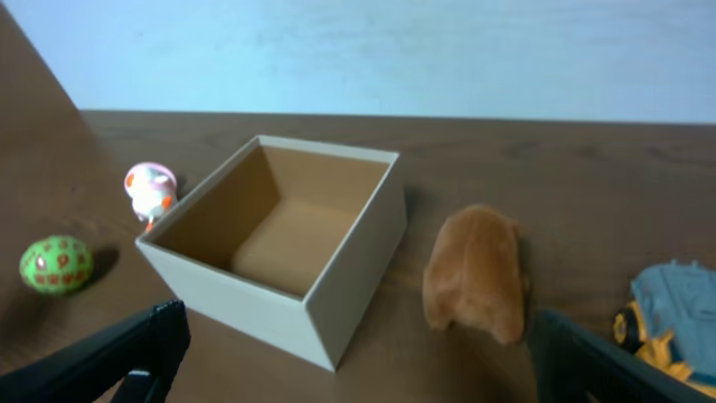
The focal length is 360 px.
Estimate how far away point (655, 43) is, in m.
0.443
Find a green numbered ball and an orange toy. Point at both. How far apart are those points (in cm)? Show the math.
Green numbered ball: at (56, 262), depth ≈ 39.9 cm
Orange toy: at (473, 280), depth ≈ 27.4 cm
Difference in the image plane ≈ 42.1 cm
Depth difference = 39.9 − 27.4 = 12.5 cm
Straight-line distance = √(difference in the image plane² + depth difference²) = √(42.1² + 12.5²) = 43.9 cm
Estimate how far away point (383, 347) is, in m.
0.319
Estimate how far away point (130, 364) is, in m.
0.074
